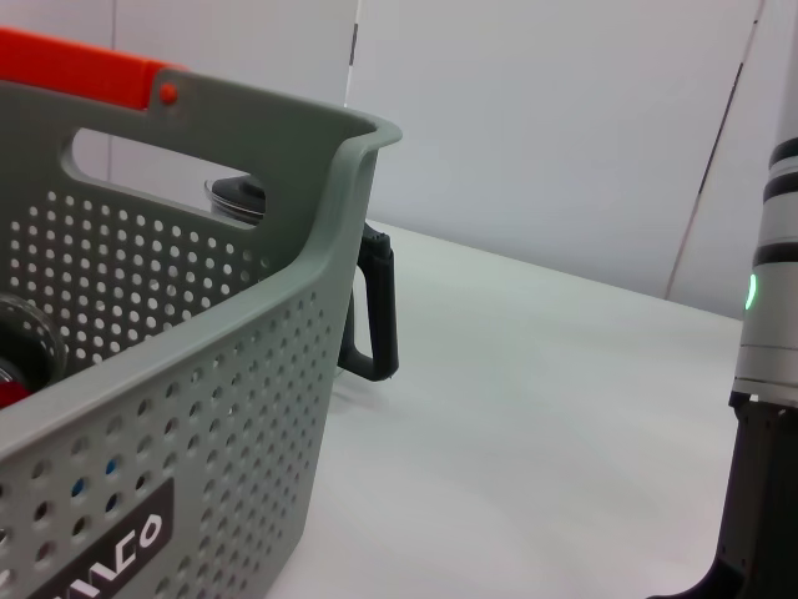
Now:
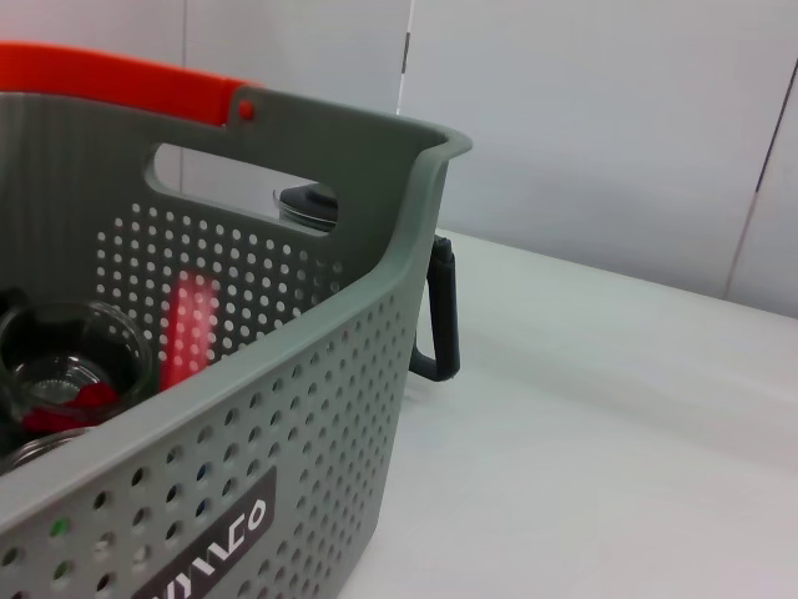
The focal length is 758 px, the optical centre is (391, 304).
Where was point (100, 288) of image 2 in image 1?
[14, 281]
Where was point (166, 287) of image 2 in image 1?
[84, 281]
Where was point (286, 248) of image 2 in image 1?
[211, 241]
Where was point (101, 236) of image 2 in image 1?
[15, 226]
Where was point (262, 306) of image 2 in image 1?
[186, 302]
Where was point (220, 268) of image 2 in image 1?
[141, 262]
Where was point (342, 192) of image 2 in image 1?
[268, 182]
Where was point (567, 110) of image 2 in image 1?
[515, 107]
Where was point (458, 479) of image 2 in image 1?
[392, 482]
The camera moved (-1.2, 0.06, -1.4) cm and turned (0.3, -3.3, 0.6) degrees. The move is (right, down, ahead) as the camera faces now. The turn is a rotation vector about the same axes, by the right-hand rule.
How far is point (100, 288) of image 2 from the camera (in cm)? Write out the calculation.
In image 1: (14, 281)
Lens distortion: small
Without the rotation = (14, 281) rotated by (-0.3, 3.3, -0.6) degrees = (67, 289)
Shift in x = 67 - 100 = -33 px
Pixels from centre = 67 - 391 = -324 px
Depth = (focal length · move right - pixels from centre · move ahead) / shift = (758 · (-1.2) - (-324) · (-1.4)) / (-33) = (-909.6 - 453.6) / (-33) = -1363.2 / (-33) = 41.3 cm
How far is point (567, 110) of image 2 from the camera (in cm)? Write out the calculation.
In image 1: (515, 107)
Lens distortion: small
Without the rotation = (515, 107) rotated by (-0.3, 3.3, -0.6) degrees = (558, 108)
Shift in x = 558 - 567 = -9 px, too small to triangulate
Depth ≈ 80.9 cm
